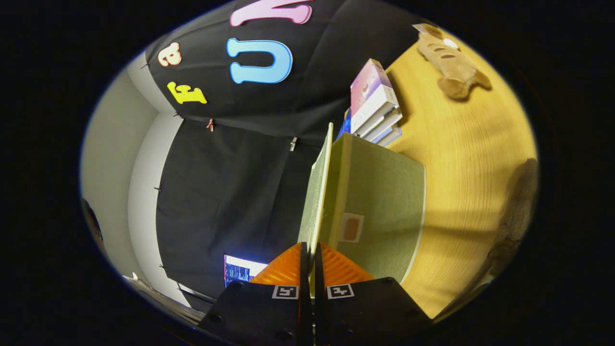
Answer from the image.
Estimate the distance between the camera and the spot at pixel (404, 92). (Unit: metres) 0.294 meters
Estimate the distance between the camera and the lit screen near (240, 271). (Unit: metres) 0.815 meters
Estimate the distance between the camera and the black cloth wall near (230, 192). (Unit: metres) 1.029 meters
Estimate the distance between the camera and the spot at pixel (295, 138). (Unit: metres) 1.138 meters
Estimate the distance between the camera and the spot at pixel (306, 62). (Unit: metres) 0.469 meters
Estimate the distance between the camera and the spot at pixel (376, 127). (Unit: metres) 0.309 meters
